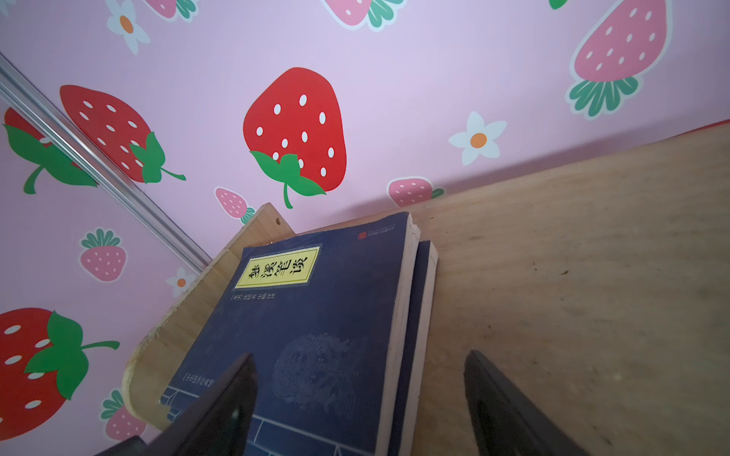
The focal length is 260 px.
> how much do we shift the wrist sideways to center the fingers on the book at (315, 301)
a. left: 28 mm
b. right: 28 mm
a
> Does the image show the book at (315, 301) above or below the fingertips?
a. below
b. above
b
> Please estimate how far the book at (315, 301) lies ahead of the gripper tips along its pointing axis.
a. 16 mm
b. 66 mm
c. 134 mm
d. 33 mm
b
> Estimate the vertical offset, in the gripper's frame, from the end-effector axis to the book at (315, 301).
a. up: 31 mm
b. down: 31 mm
b
